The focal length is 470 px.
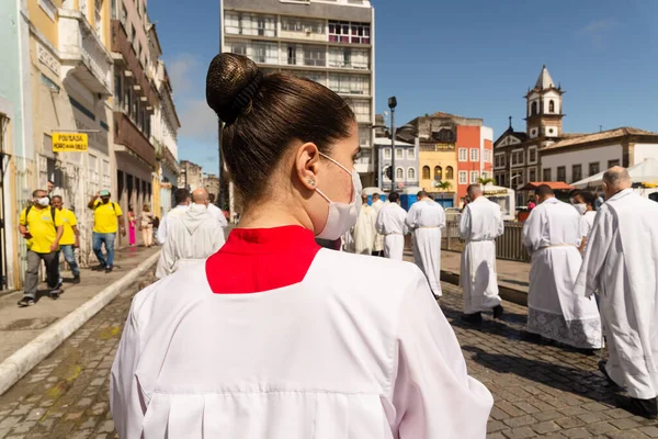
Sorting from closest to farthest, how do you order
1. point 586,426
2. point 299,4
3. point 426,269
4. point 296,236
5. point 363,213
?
1. point 296,236
2. point 586,426
3. point 426,269
4. point 363,213
5. point 299,4

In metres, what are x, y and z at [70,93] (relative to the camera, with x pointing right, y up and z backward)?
(-6.96, 3.38, -12.71)

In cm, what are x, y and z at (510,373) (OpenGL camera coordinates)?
(184, -156, -478)

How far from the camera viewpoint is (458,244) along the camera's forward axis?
17.0 m

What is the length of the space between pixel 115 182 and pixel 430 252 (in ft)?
44.0

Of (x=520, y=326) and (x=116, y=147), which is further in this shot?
(x=116, y=147)

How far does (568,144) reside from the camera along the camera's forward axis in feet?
214

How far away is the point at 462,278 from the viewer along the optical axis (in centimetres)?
738

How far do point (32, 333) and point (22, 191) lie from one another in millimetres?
4643

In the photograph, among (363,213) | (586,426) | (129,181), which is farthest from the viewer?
(129,181)

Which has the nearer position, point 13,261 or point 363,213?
point 13,261

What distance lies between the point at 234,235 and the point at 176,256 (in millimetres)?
5644

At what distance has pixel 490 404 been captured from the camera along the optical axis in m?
1.07

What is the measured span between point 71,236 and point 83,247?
4.70 meters

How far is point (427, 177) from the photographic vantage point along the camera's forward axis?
6078cm

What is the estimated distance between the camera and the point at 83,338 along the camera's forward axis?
6.31 metres

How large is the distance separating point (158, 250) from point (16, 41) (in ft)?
33.4

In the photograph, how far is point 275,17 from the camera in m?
54.7

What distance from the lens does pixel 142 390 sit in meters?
1.08

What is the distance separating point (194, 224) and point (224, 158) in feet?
17.7

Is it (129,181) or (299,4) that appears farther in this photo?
(299,4)

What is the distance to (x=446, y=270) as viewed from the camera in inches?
456

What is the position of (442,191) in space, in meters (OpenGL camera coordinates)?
(14.37, 3.54, -59.72)
